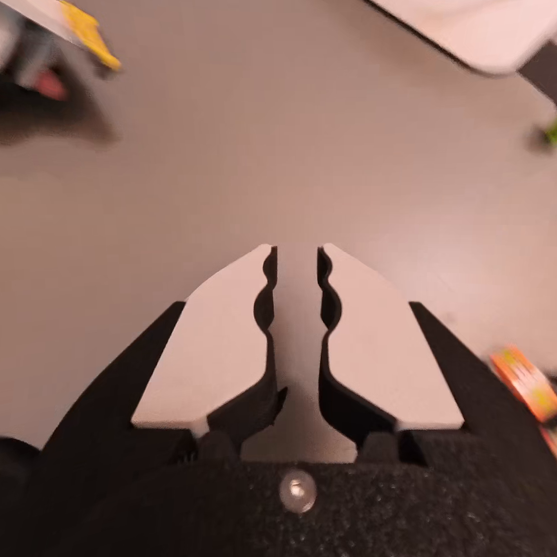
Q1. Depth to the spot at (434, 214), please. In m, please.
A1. 0.207

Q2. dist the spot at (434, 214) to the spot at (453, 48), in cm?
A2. 14.6

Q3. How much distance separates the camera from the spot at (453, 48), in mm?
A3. 236

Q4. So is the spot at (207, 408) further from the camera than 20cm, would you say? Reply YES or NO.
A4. NO

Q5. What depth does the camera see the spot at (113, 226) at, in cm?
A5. 21.9

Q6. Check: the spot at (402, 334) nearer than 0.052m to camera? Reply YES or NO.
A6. NO

